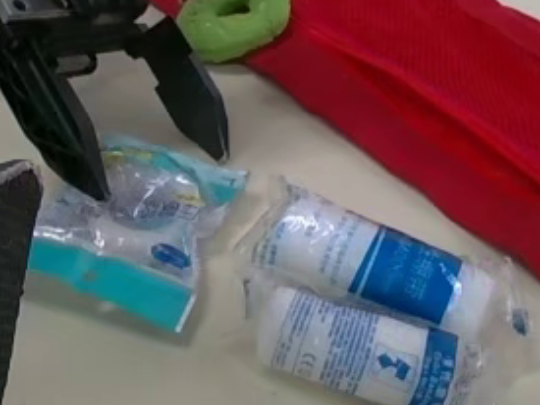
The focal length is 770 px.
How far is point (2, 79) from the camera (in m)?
0.324
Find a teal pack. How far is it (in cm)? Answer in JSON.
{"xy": [124, 250], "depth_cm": 29.8}
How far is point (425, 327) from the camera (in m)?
0.257
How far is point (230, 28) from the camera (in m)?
0.421
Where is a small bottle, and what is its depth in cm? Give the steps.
Position in the image: (417, 370)
Edges: (260, 319), (489, 396)
Size in the image = sqrt((489 - 260)^2 + (396 - 319)^2) = 242 px
Real size ≈ 8.1 cm
Depth = focal length * real size / size in the image = 770 * 8.1 / 242 = 25.8 cm
